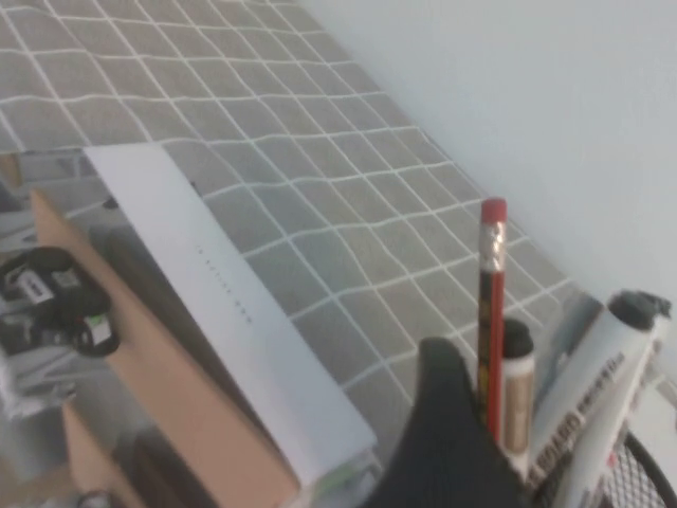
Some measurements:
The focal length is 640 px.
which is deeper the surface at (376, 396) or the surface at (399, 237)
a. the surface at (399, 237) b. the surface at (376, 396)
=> a
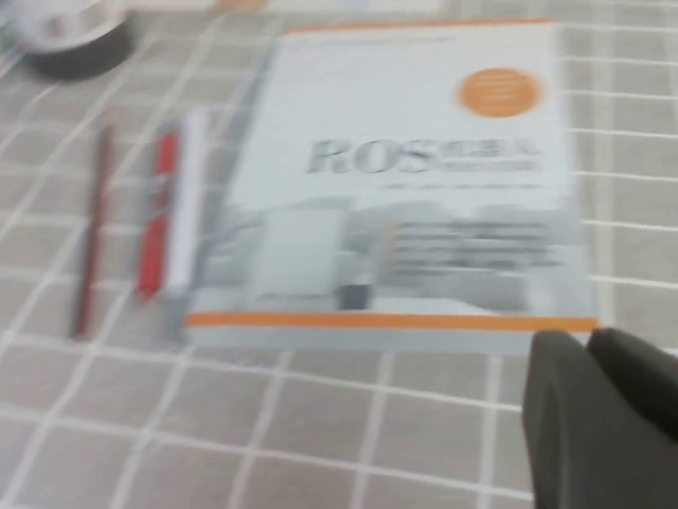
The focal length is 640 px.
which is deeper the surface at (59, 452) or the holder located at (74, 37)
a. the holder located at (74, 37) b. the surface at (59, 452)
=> a
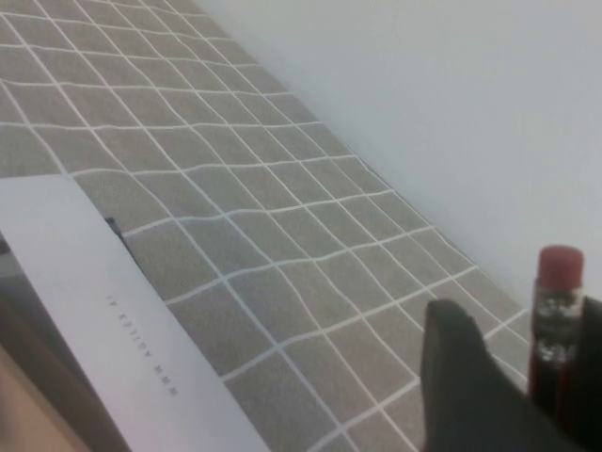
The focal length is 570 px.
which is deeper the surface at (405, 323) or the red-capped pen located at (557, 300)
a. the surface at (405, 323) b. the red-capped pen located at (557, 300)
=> a
